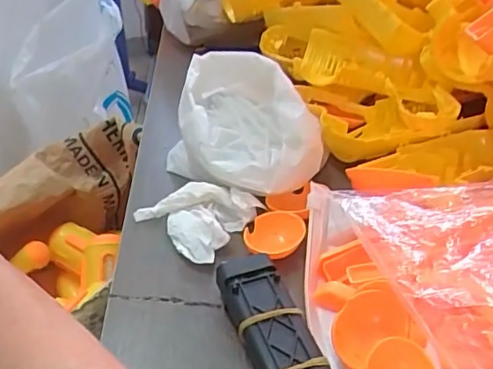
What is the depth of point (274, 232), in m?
0.35
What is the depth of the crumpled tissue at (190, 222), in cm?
37.4
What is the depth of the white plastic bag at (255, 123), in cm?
42.0
